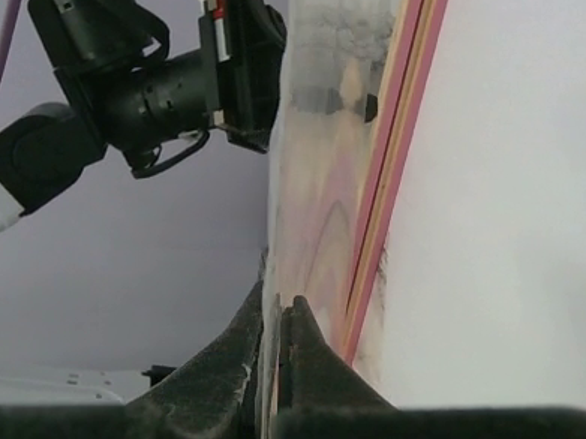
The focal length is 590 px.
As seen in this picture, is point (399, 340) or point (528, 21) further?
point (399, 340)

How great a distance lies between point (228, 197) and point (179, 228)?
7.8 cm

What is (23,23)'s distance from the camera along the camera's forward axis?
63.2 centimetres

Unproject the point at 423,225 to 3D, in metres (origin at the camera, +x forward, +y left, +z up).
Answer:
(0.336, -0.075, -0.004)

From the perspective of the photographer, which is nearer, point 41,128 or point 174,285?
point 41,128

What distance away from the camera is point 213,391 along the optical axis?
0.279ft

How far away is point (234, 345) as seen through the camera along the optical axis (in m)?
0.106

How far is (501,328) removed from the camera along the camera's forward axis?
25.2cm

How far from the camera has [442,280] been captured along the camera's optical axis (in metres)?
0.308

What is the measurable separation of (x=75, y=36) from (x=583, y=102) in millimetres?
323

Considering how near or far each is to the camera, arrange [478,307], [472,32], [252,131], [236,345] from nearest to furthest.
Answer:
[236,345] → [478,307] → [472,32] → [252,131]

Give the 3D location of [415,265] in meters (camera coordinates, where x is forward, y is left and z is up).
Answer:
(0.341, -0.072, -0.027)

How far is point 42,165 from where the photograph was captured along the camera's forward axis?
0.416 metres

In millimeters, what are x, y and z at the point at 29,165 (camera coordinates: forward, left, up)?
(414, 184, 37)

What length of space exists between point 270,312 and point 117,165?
636mm

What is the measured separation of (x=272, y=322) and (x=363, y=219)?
11.14 inches

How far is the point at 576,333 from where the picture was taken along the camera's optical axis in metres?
0.206

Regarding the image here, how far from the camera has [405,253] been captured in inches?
14.03

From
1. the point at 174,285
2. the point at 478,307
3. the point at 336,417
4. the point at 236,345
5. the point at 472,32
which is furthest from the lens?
the point at 174,285

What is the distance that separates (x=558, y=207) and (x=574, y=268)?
0.083ft

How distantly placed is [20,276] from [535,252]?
2.278 feet

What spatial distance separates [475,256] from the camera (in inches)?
10.92

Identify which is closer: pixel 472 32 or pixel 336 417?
pixel 336 417
